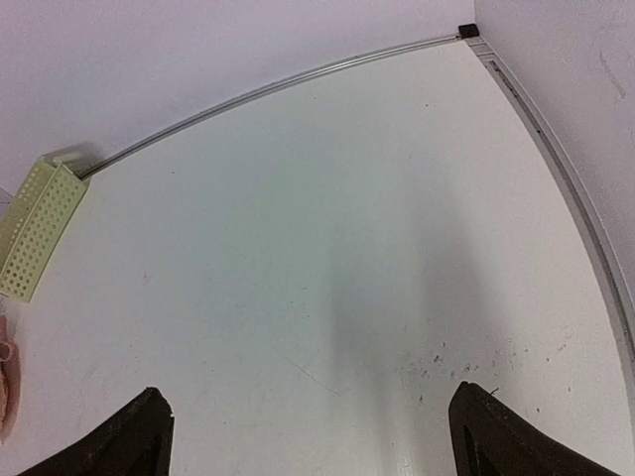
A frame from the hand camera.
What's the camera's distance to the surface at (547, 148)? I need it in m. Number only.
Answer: 0.287
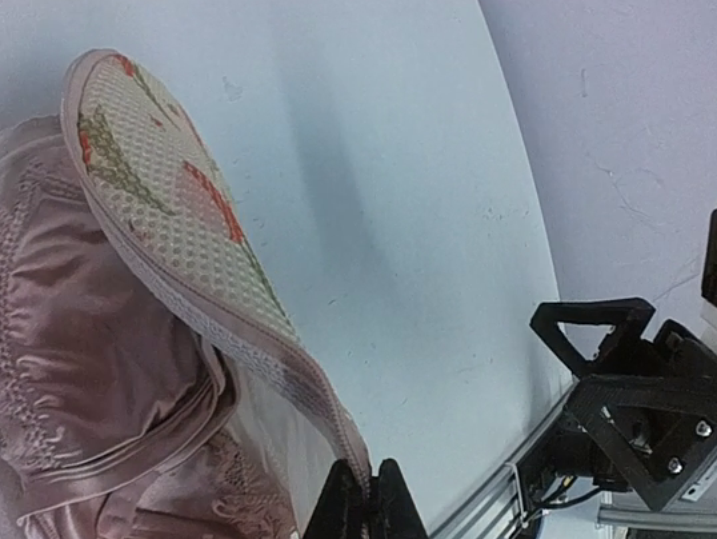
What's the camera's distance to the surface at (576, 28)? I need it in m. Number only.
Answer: 0.573
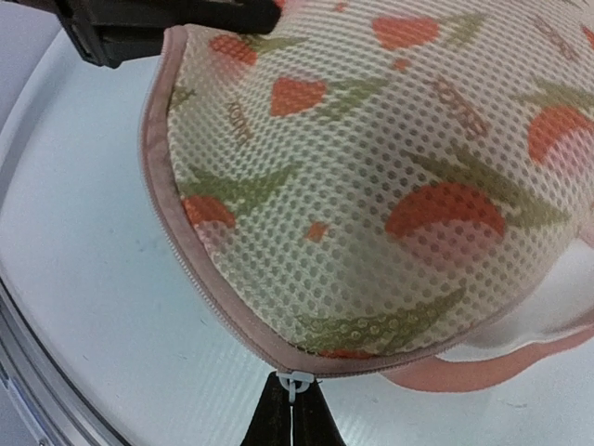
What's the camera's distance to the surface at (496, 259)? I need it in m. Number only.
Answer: 0.077
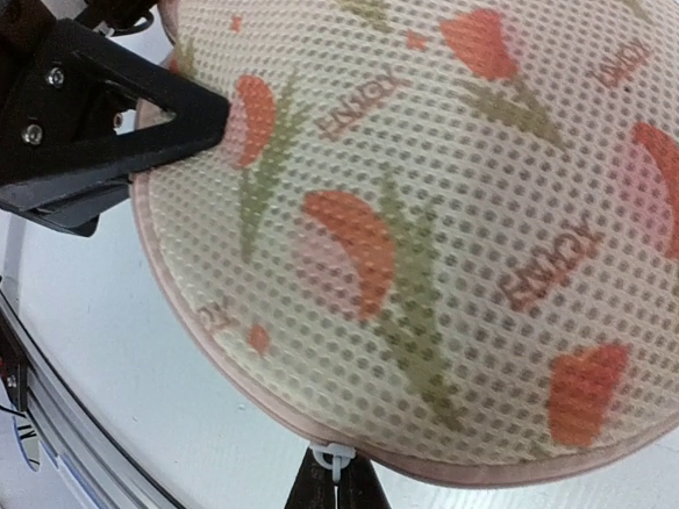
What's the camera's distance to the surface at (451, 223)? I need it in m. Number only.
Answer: 0.075
